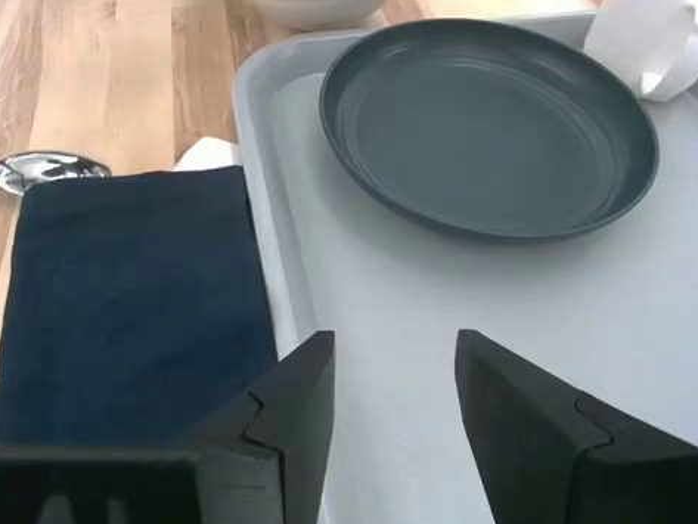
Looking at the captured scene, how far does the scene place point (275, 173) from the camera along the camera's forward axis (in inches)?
11.06

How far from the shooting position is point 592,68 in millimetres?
317

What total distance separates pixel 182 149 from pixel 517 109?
22.2cm

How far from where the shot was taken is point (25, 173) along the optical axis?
0.27 meters

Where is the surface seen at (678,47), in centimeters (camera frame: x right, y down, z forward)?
(20.3, -13.2, 29.4)

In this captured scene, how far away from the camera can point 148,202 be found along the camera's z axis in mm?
253

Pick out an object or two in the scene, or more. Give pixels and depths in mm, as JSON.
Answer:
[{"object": "dark navy napkin", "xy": [129, 292], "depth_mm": 226}, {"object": "light grey-blue tray", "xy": [496, 322], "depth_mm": 240}, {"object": "round dark teal plate", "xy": [489, 123], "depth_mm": 318}]

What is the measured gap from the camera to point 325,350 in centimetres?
9.4

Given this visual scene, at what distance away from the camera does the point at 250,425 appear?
0.06 metres

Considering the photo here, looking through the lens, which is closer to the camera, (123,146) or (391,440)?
(391,440)

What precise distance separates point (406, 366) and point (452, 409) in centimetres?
2.8

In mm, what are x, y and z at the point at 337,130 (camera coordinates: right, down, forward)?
(-7, -78, 287)

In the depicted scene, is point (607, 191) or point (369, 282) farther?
point (607, 191)

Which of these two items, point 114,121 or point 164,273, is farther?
point 114,121

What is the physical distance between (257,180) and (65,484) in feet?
0.76

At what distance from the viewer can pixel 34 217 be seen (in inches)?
9.56

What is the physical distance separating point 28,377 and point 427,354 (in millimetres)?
174

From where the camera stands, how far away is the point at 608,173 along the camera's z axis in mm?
290
